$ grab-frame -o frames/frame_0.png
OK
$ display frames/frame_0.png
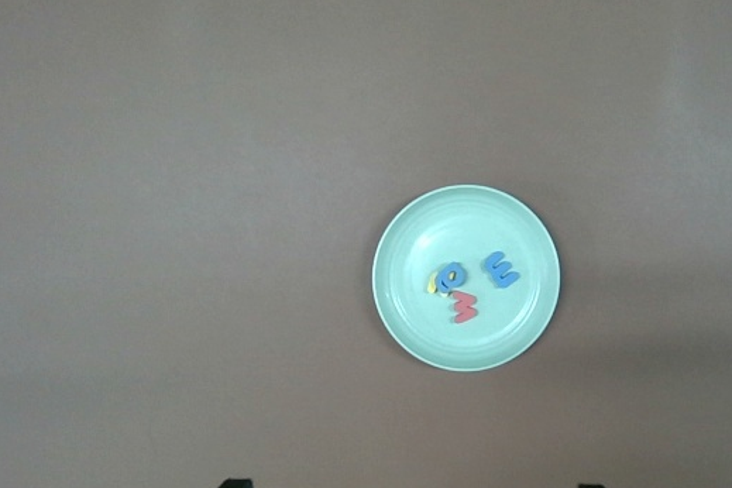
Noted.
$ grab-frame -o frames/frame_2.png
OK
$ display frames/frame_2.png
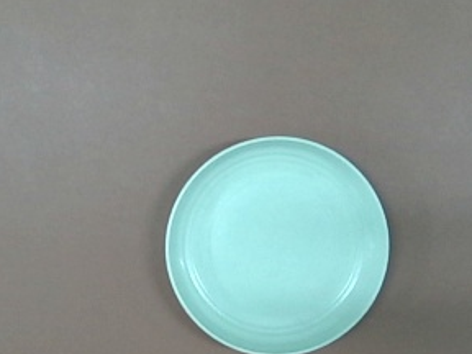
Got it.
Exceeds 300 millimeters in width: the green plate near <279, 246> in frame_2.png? No.
